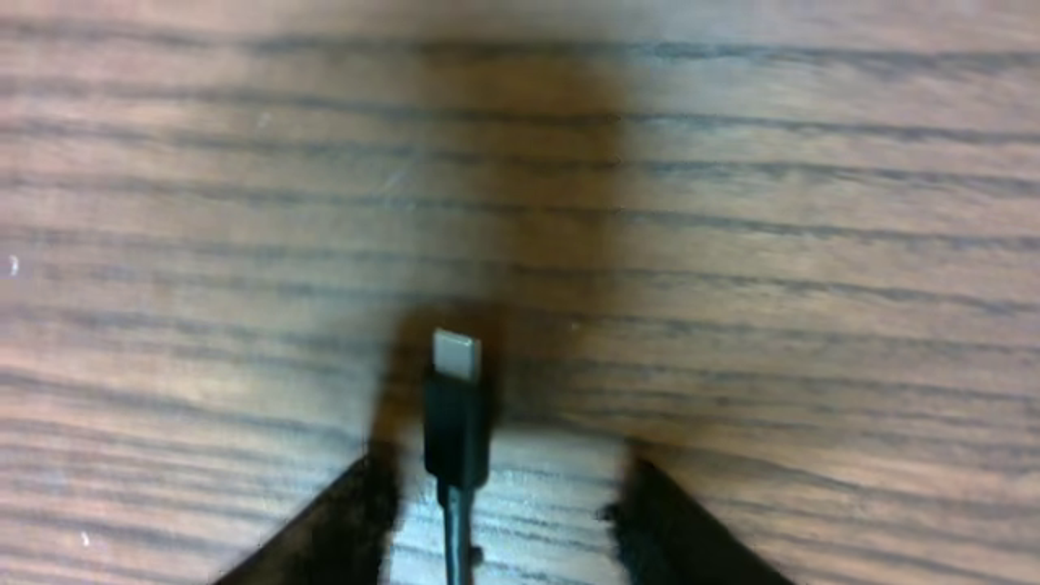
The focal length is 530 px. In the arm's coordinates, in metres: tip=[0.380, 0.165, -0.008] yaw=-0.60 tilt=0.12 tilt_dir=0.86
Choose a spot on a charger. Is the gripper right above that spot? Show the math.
Charger: pixel (459, 405)
Spot straight below the gripper: (514, 472)
Error right in the picture: about -0.009 m
Error up in the picture: about 0.017 m
Picture right, in the arm's axes = (cos(yaw), sin(yaw)) = (cos(-0.60), sin(-0.60)) = (0.825, -0.565)
Picture up, in the arm's axes = (-sin(yaw), cos(yaw)) = (0.565, 0.825)
Move = error right * picture right + error up * picture up = -0.009 * (0.825, -0.565) + 0.017 * (0.565, 0.825) = (0.002, 0.019) m
Goal = tip + move = (0.380, 0.165) + (0.002, 0.019) = (0.382, 0.184) m
Length of the move = sqrt(0.002^2 + 0.019^2) = 0.019 m
Lined up (within 0.02 m)? 0.019 < 0.02, so yes
